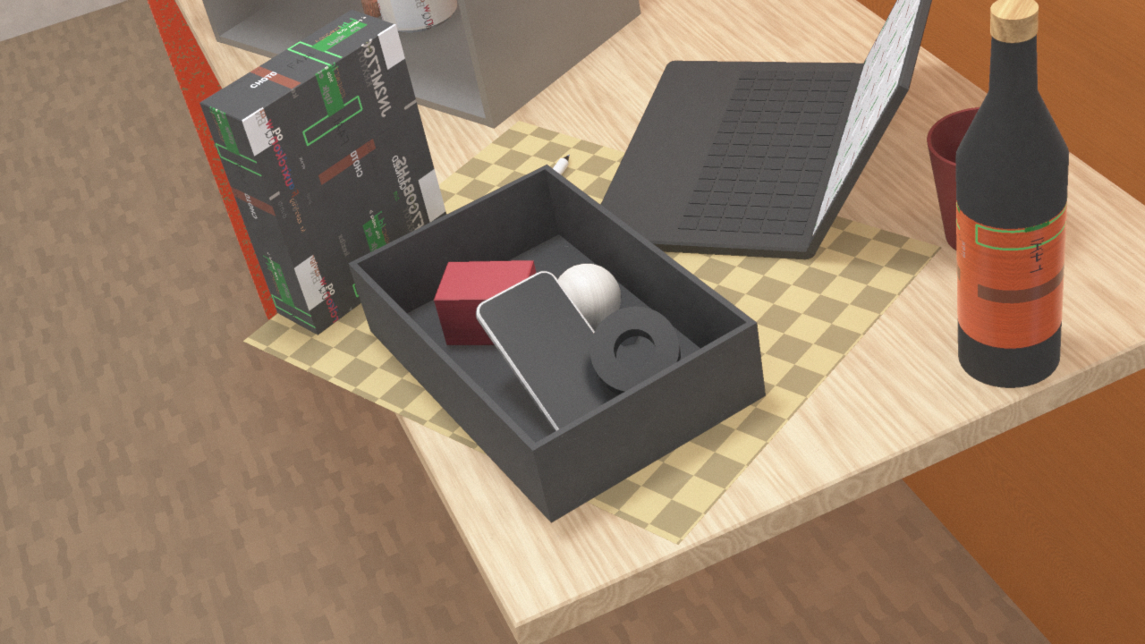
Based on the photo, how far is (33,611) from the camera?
8.100 feet

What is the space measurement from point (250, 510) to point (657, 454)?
1535mm

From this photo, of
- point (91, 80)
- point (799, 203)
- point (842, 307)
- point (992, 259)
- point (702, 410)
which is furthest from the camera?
point (91, 80)

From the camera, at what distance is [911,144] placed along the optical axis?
1.43m

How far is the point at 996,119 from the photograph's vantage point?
1.04 meters

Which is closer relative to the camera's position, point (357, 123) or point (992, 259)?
point (992, 259)

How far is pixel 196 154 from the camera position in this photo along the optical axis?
3481 millimetres

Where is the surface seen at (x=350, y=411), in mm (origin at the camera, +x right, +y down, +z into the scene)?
(-389, 157, 2714)

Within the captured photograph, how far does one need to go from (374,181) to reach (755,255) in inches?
13.21

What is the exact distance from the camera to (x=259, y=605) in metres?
2.40

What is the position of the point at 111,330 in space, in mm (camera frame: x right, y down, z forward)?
(-898, 17, 3018)

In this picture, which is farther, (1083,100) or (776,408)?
(1083,100)

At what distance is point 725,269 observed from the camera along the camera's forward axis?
1.33m

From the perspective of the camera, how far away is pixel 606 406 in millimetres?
1113

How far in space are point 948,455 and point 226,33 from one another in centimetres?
104.4

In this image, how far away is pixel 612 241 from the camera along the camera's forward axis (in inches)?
51.52

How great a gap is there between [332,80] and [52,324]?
6.535 feet
